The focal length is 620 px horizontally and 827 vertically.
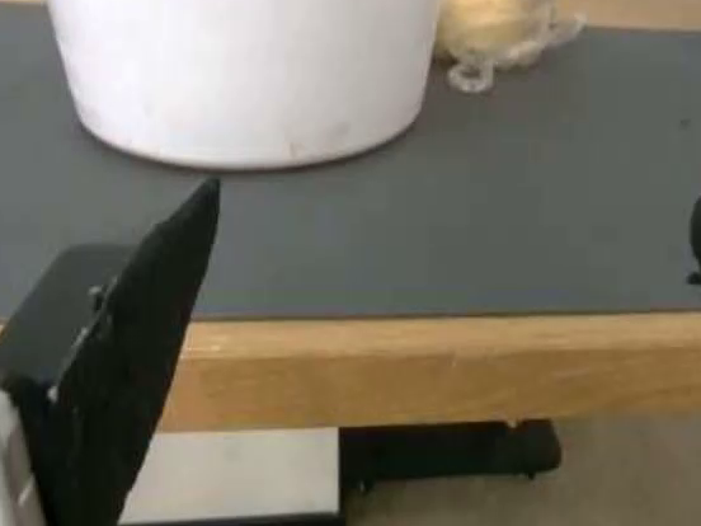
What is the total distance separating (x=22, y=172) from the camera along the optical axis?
11.51 inches

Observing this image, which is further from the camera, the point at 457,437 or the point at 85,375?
the point at 457,437

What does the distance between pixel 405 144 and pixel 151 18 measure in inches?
5.21

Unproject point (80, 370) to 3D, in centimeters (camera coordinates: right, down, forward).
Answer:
(-3.5, 1.1, 8.5)

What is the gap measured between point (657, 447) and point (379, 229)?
127.9 centimetres

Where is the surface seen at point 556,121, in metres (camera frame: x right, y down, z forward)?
(0.124, -0.064, 0.357)

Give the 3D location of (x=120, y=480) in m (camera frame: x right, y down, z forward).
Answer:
(-0.034, 0.024, 0.097)

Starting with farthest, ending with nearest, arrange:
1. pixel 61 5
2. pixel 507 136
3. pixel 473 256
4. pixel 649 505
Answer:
pixel 649 505
pixel 507 136
pixel 61 5
pixel 473 256

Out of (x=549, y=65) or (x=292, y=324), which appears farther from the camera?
(x=549, y=65)

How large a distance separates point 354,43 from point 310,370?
0.12 meters

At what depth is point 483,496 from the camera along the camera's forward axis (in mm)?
1214

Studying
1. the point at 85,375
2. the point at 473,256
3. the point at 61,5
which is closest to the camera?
the point at 85,375

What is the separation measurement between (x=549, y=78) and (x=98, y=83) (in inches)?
11.53

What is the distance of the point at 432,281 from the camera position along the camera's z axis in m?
0.23

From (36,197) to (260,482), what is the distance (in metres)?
0.90

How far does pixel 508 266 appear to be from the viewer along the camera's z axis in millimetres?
237

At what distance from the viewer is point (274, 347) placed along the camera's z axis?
0.21 m

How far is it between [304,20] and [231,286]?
92 millimetres

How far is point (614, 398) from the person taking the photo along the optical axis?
0.709 ft

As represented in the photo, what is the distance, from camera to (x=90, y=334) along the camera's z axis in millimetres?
87

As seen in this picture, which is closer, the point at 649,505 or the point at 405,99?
the point at 405,99

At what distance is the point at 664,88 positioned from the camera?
1.354 ft

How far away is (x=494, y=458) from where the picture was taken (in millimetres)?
1230
